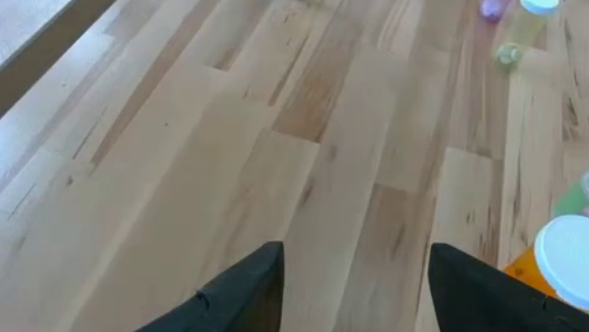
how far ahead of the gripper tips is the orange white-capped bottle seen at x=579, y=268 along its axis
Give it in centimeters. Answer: Moving straight along its axis, the tool tip reaches the level of the orange white-capped bottle seen at x=579, y=268 after 6.8 centimeters.
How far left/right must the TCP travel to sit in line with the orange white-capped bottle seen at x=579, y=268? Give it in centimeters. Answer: Lining my fingers up with the orange white-capped bottle seen at x=579, y=268 takes a sideways move of 10.5 centimeters right.
